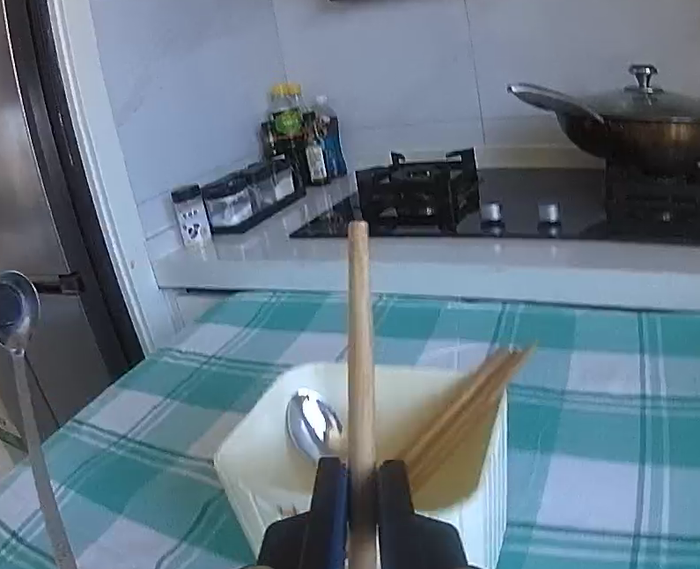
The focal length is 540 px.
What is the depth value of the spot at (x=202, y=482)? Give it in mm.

468 mm, roughly.

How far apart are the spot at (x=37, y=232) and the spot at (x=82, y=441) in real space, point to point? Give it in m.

About 0.626 m, straight-line.

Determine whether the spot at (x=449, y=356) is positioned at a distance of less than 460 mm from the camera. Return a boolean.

False

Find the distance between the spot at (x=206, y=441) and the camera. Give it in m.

Looks like 0.529 m.

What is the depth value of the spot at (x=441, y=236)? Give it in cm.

79.1 cm from the camera.

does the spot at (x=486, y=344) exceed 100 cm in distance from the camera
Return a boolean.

False

